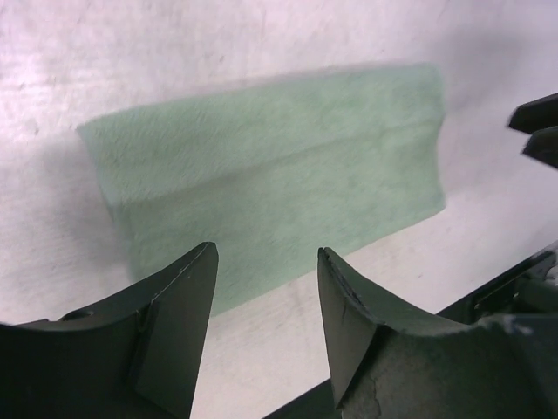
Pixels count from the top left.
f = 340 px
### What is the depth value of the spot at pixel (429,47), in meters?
Roughly 0.287 m.

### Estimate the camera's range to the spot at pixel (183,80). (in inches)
I'd say 7.7 in.

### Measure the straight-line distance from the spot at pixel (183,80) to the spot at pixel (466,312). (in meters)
0.397 m or so.

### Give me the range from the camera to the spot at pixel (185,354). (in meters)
I'd estimate 0.104 m.

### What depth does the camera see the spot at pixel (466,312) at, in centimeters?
I'd estimate 40.4 cm.

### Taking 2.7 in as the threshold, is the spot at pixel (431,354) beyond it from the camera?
No

